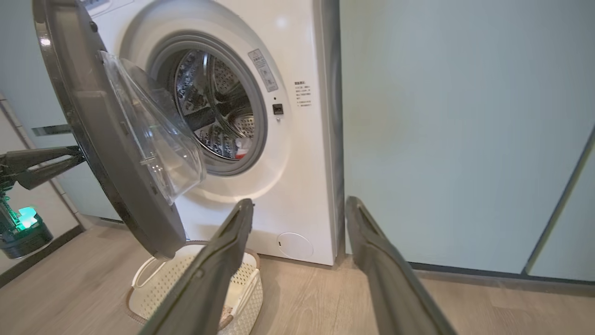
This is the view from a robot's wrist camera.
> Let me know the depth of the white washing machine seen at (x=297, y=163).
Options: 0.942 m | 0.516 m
0.516 m
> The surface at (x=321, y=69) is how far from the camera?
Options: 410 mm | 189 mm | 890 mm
410 mm
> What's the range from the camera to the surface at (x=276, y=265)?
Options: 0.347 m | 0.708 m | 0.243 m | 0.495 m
0.708 m
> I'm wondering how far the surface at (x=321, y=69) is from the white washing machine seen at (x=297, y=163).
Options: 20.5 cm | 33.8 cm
20.5 cm
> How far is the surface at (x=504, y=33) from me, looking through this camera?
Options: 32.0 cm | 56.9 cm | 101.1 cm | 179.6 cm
32.0 cm
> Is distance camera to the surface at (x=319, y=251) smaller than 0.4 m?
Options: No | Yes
No
